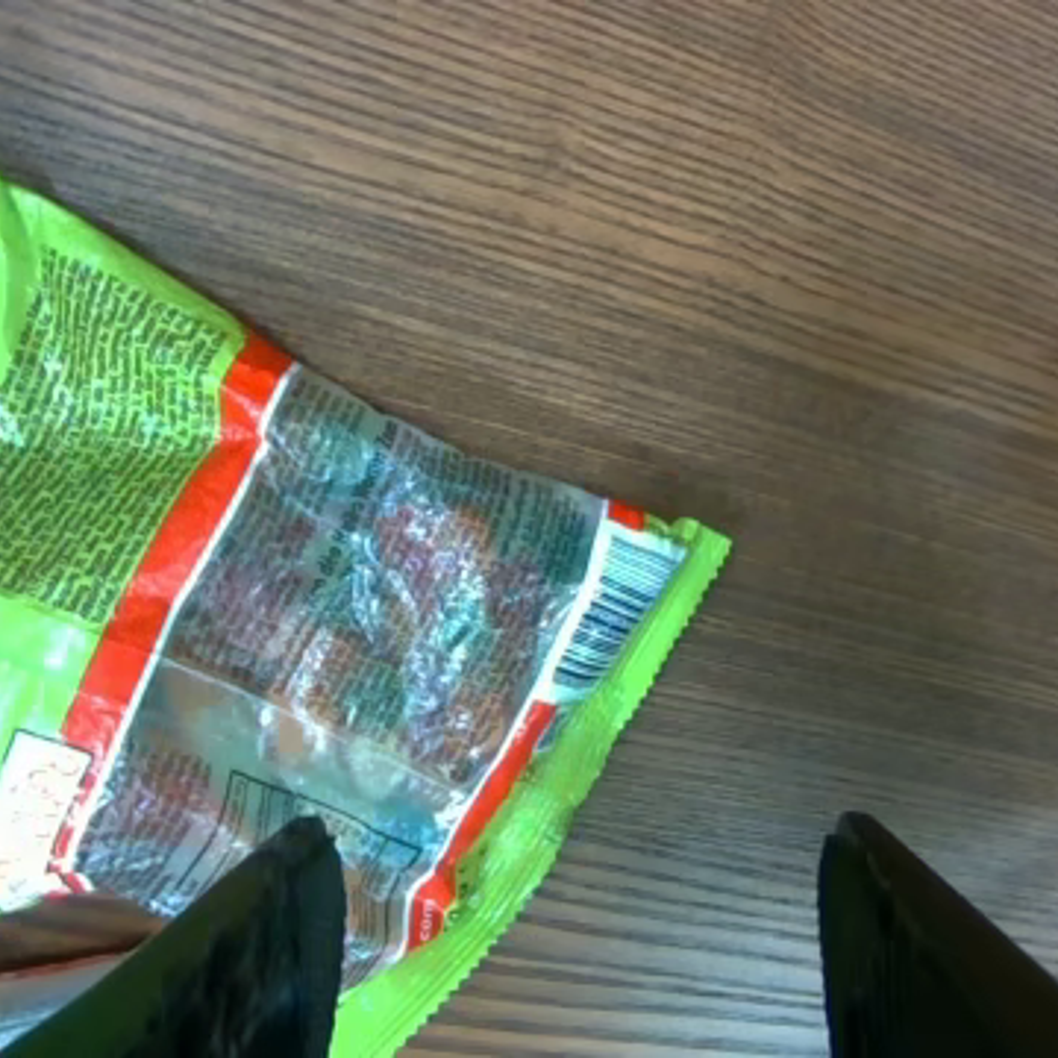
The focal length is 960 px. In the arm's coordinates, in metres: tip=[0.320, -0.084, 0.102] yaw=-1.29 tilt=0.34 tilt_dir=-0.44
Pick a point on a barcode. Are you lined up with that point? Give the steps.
Barcode: pixel (639, 556)
Spot straight below the gripper: (478, 621)
Offset right in the image ≈ 0.033 m
Offset up in the image ≈ 0.009 m
Image right, in the arm's axes = (cos(yaw), sin(yaw)) = (cos(-1.29), sin(-1.29)) = (0.277, -0.961)
Image up, in the arm's axes = (-sin(yaw), cos(yaw)) = (0.961, 0.277)
Move = offset right × image right + offset up × image up = 0.033 × (0.277, -0.961) + 0.009 × (0.961, 0.277) = (0.018, -0.029) m
Goal = tip + move = (0.320, -0.084) + (0.018, -0.029) = (0.338, -0.113) m
Distance to move = √(0.018² + (-0.029)²) = 0.034 m
Lined up (within 0.02 m)? 0.034 ≥ 0.02, so no
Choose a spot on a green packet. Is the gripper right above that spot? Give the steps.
Green packet: pixel (104, 606)
Spot straight below the gripper: (478, 621)
Offset right in the image ≈ -0.064 m
Offset up in the image ≈ 0.007 m
Image right, in the arm's axes = (cos(yaw), sin(yaw)) = (cos(-1.29), sin(-1.29)) = (0.277, -0.961)
Image up, in the arm's axes = (-sin(yaw), cos(yaw)) = (0.961, 0.277)
Move = offset right × image right + offset up × image up = -0.064 × (0.277, -0.961) + 0.007 × (0.961, 0.277) = (-0.011, 0.063) m
Goal = tip + move = (0.320, -0.084) + (-0.011, 0.063) = (0.309, -0.021) m
Distance to move = √((-0.011)² + 0.063²) = 0.064 m
Lined up (within 0.02 m)? 0.064 ≥ 0.02, so no
